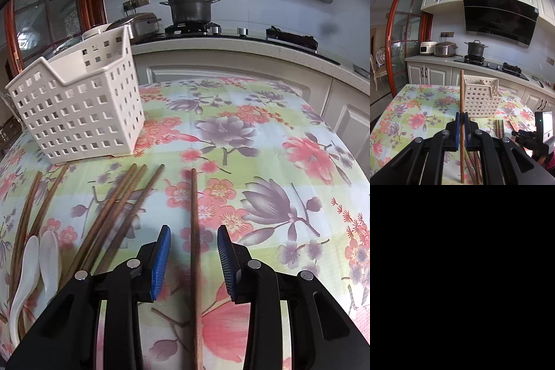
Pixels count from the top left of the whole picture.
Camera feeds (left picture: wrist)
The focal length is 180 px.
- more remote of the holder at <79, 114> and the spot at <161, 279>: holder at <79, 114>
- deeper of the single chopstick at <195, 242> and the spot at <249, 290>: single chopstick at <195, 242>
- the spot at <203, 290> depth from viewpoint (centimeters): 11
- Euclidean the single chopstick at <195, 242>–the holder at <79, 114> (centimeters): 17
